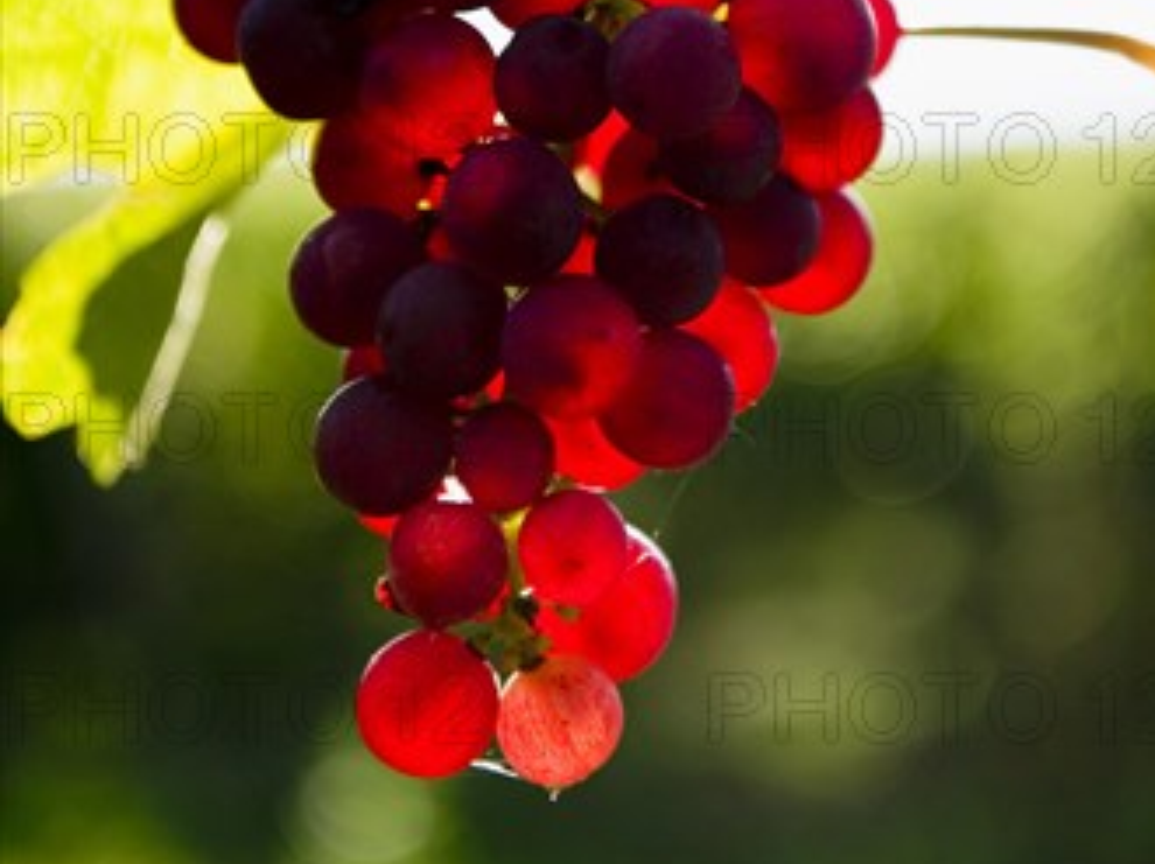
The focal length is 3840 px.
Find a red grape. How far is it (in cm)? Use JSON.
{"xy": [428, 704], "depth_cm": 42.7}
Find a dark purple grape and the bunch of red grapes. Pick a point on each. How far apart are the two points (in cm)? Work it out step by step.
Dark purple grape: pixel (512, 211), depth ≈ 41.8 cm
Bunch of red grapes: pixel (533, 218), depth ≈ 41.8 cm
Offset in the image plane ≈ 0.2 cm
Depth offset = 41.8 − 41.8 = 0.0 cm
Straight-line distance = √(offset in the image plane² + depth offset²) = √(0.2² + 0.0²) = 0.2 cm
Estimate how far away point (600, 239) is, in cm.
43.0
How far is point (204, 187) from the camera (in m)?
0.50
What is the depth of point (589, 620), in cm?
44.0
